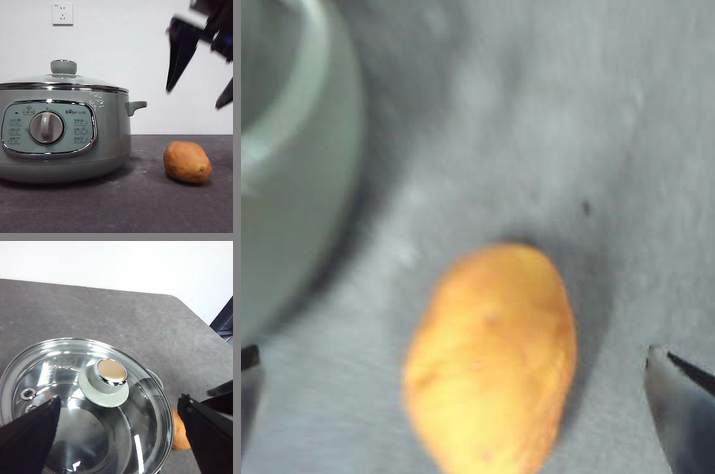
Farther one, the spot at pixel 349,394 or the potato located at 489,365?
It's the spot at pixel 349,394.
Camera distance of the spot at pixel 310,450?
268 millimetres from the camera.
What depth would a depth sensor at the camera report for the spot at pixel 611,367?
Estimated at 246 millimetres.
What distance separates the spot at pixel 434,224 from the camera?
Maybe 281 millimetres.
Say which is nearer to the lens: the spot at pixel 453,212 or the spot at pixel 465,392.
the spot at pixel 465,392
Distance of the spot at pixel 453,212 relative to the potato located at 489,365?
Estimated: 102 millimetres.
